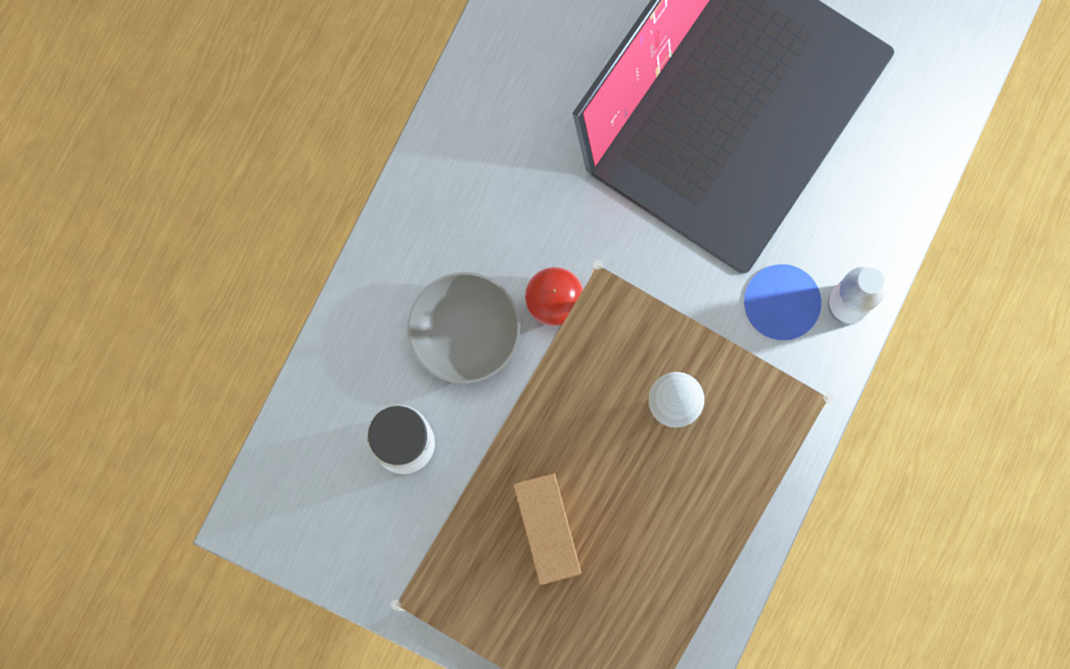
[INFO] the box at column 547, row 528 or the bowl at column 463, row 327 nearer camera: The box.
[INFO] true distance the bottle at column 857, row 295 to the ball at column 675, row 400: 1 foot.
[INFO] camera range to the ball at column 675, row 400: 6 feet.
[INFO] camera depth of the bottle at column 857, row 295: 7 feet.
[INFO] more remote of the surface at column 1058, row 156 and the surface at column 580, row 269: The surface at column 1058, row 156.
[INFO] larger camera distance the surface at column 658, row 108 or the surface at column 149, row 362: The surface at column 149, row 362.
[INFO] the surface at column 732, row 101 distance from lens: 7 feet.
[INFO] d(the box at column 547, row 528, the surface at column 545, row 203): 2 feet.
